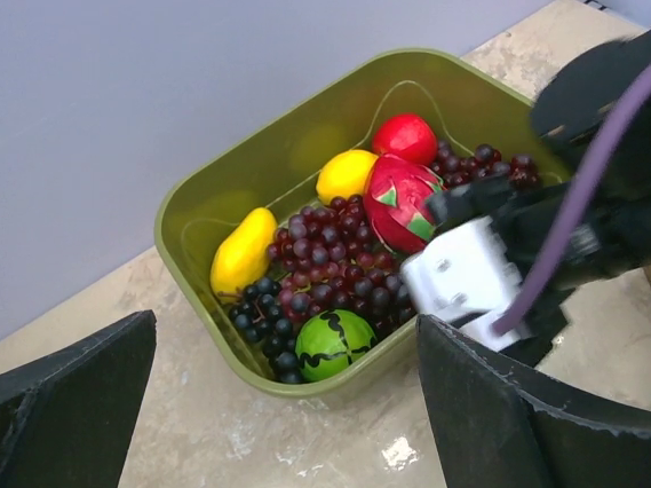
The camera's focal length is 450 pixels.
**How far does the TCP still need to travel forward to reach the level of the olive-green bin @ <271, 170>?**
34.5 centimeters from the fingertips.

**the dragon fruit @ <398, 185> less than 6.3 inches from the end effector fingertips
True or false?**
false

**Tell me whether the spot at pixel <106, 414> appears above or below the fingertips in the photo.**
In the photo, the spot at pixel <106, 414> is below the fingertips.

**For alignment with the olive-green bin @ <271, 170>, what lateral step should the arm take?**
About 3.3 centimeters left, I think.

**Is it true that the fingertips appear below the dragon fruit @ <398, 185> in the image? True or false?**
True.

